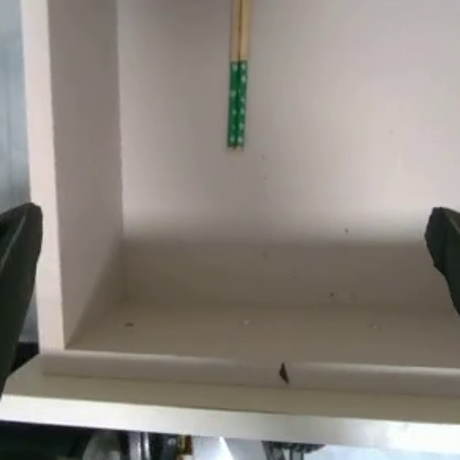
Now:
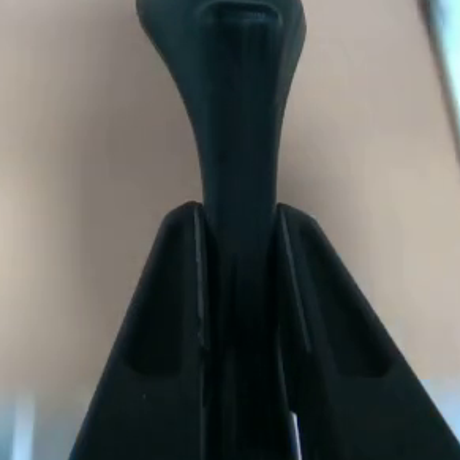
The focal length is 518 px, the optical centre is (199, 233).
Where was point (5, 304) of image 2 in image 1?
out of view
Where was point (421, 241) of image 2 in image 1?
out of view
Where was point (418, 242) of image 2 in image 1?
out of view
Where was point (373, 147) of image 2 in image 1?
out of view
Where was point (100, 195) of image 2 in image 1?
out of view
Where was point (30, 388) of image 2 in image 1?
out of view
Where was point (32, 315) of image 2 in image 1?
out of view
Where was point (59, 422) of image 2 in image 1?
out of view
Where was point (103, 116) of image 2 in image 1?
out of view
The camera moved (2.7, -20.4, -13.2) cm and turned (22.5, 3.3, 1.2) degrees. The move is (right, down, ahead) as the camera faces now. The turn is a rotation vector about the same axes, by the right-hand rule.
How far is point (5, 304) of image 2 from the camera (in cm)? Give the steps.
Match in image 1: out of view, so can't triangulate
Depth ≈ 21.7 cm
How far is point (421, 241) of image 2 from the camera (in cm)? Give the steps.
Match in image 1: out of view, so can't triangulate
Depth ≈ 20.5 cm
